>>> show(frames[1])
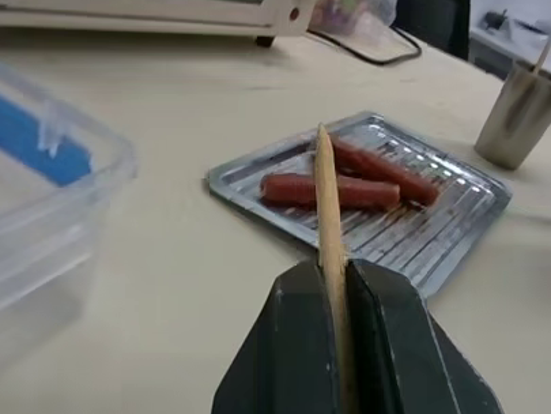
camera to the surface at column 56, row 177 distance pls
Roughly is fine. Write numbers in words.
Twenty-two centimetres

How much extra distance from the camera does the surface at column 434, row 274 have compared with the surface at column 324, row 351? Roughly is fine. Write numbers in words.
Twenty-three centimetres

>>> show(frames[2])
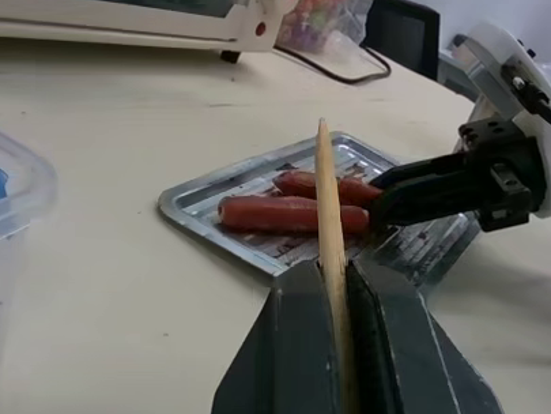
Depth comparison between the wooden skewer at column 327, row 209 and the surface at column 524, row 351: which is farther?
The surface at column 524, row 351

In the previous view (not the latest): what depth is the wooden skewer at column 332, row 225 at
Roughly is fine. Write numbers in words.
Eleven centimetres

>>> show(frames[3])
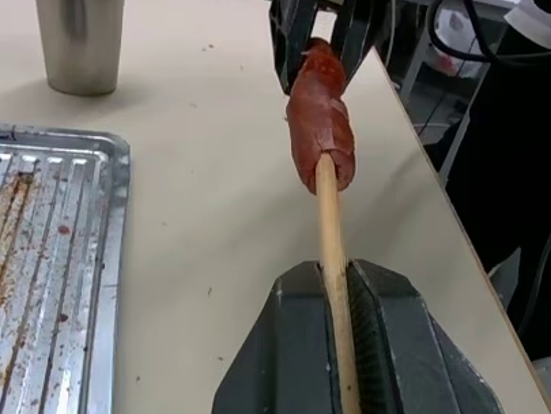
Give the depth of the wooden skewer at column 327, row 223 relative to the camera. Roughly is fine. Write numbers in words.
Eleven centimetres

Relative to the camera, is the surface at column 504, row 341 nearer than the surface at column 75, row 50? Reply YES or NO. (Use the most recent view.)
YES

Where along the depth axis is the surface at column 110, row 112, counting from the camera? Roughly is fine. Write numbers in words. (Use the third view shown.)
Thirty-eight centimetres

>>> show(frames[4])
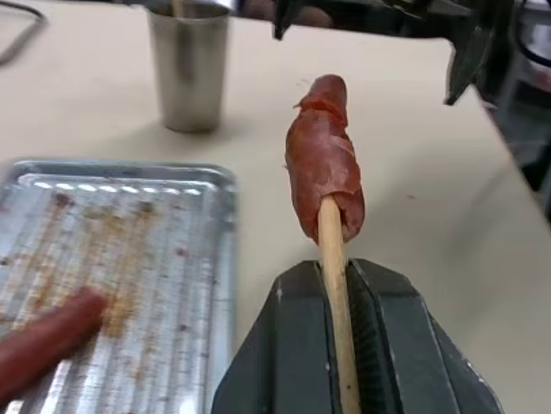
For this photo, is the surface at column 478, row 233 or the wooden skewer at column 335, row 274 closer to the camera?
The wooden skewer at column 335, row 274

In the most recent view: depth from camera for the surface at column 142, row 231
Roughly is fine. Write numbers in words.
Thirty centimetres

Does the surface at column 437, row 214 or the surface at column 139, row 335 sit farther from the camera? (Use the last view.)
The surface at column 437, row 214

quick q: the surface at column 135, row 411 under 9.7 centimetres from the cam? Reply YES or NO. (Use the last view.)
NO

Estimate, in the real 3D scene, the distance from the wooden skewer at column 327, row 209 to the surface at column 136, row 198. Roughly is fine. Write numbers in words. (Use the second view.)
Nineteen centimetres

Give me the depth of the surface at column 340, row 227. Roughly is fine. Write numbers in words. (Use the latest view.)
Twelve centimetres

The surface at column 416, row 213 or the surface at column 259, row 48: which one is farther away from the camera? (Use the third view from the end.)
The surface at column 259, row 48

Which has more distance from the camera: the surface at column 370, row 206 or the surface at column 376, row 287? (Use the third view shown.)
The surface at column 370, row 206

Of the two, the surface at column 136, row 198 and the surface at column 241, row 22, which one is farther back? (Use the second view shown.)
The surface at column 241, row 22

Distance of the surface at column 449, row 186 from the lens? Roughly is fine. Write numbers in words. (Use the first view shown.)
Forty-two centimetres

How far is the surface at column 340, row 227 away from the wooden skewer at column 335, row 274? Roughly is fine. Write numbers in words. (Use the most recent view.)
Two centimetres

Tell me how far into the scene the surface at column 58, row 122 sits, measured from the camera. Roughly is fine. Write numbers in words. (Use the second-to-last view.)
Thirty-six centimetres

